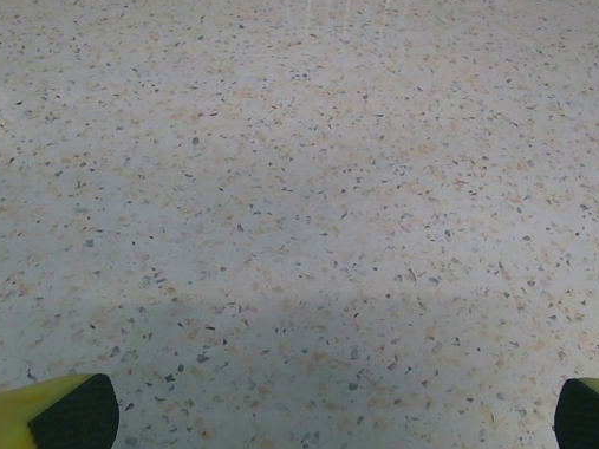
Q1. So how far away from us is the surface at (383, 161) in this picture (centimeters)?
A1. Roughly 22.5 centimeters.

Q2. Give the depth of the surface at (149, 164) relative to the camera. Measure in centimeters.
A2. Estimated at 21.8 centimeters.

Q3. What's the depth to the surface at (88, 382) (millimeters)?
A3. Close to 87 millimeters.

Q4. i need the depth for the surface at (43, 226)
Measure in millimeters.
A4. I'd estimate 195 millimeters.

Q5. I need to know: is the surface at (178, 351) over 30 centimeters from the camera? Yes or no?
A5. No.

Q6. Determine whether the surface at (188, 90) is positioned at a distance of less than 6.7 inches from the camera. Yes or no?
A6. No.

